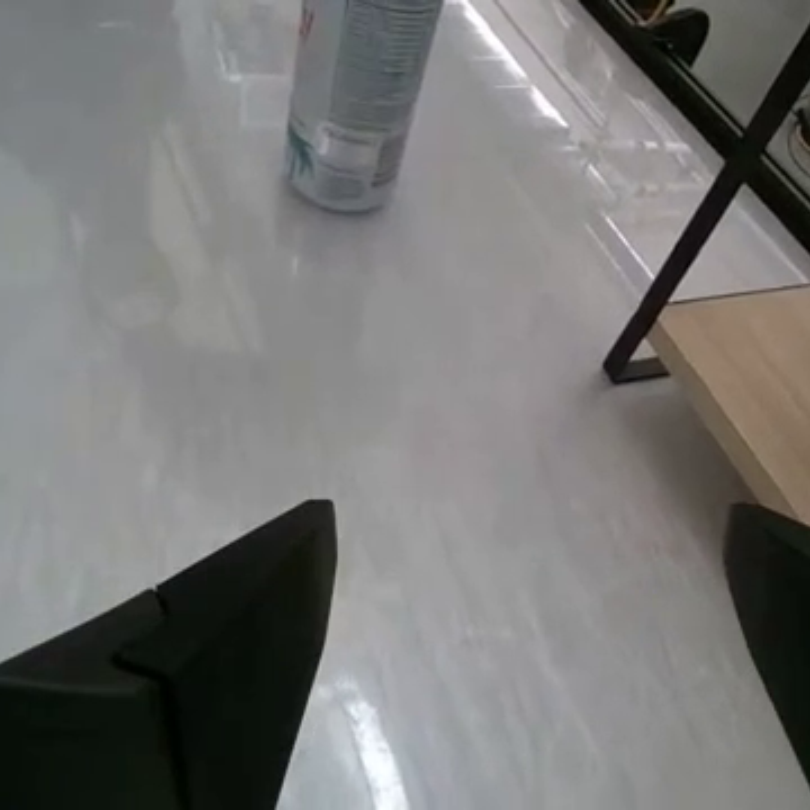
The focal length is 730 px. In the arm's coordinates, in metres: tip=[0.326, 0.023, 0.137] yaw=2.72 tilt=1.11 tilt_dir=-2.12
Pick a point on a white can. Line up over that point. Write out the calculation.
White can: at (365, 37)
Spot straight below the gripper: (377, 787)
Error right in the picture ≈ -0.045 m
Error up in the picture ≈ 0.261 m
Picture right, in the arm's axes = (cos(yaw), sin(yaw)) = (cos(2.72), sin(2.72)) = (-0.912, 0.409)
Picture up, in the arm's axes = (-sin(yaw), cos(yaw)) = (-0.409, -0.912)
Move = error right × picture right + error up × picture up = -0.045 × (-0.912, 0.409) + 0.261 × (-0.409, -0.912) = (-0.066, -0.256) m
New position = tip + move = (0.326, 0.023) + (-0.066, -0.256) = (0.260, -0.233) m
Length of the move = √((-0.066)² + (-0.256)²) = 0.264 m
Already lined up (within 0.02 m)? 0.264 ≥ 0.02, so no
